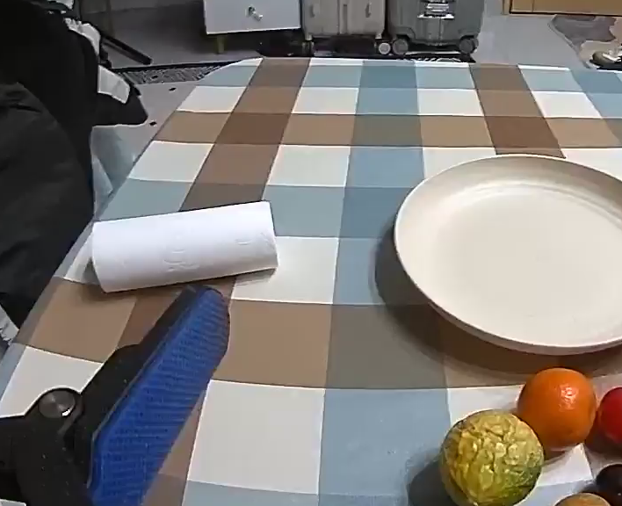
depth reading for the white paper roll located at (184, 256) (centimetres): 39
sensor-to-checked-cloth desk located at (325, 126) distance (centimetres): 59
nearer item, the point at (553, 4) vs the empty round cream plate located at (538, 253): empty round cream plate located at (538, 253)
the point at (493, 247) camera depth (centimetres): 41
